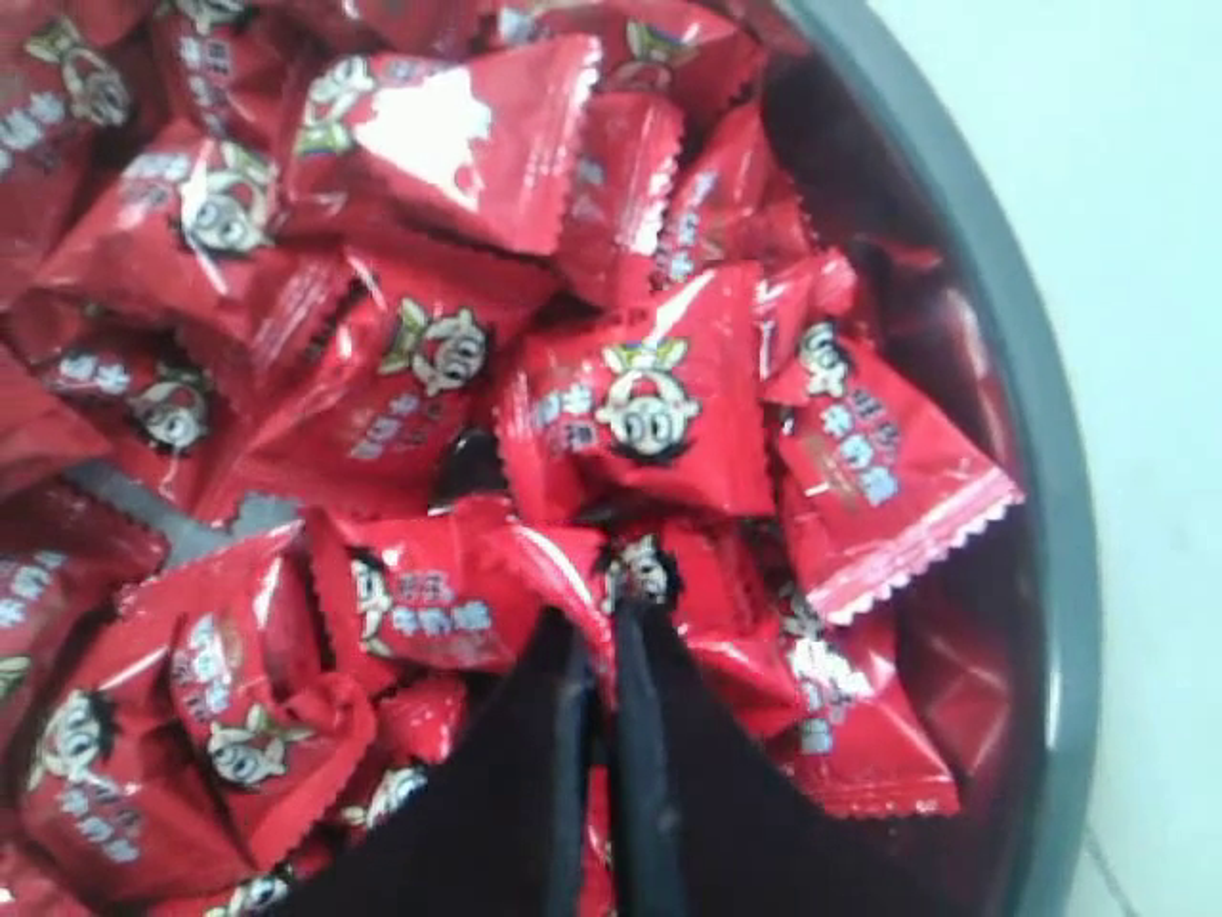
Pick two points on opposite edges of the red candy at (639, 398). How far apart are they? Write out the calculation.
Physical size ≈ 3.5 cm
Opposite edges: (501, 409), (754, 390)
Size in pixels = √((754 - 501)² + (409 - 390)²) = 254 px
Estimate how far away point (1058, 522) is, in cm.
12.1
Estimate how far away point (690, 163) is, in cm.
13.4
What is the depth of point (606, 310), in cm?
12.7
